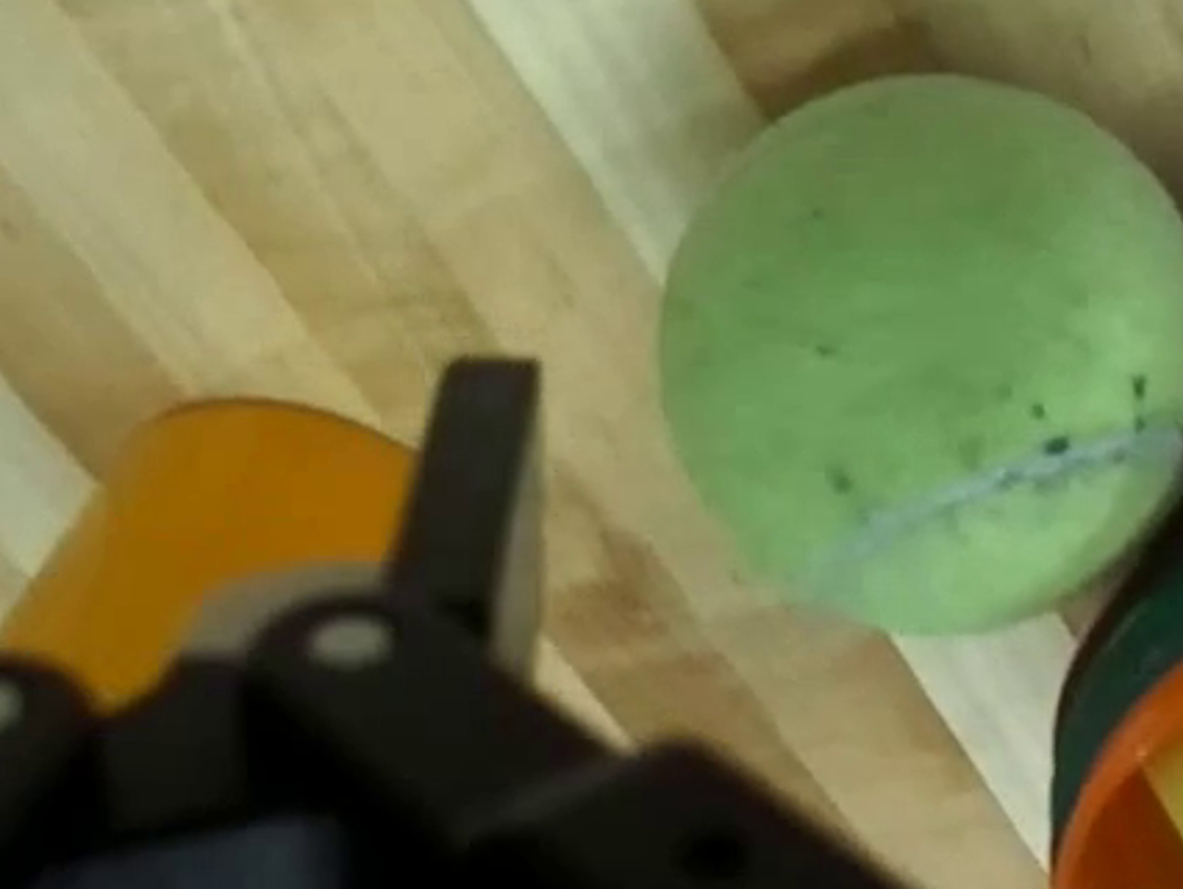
1. Ignoring the half of the frame that the green ball is in, which half remains to look at, right or left?
Left
2. In a left-to-right scan of the image, is the green ball met after or before the midpoint?
After
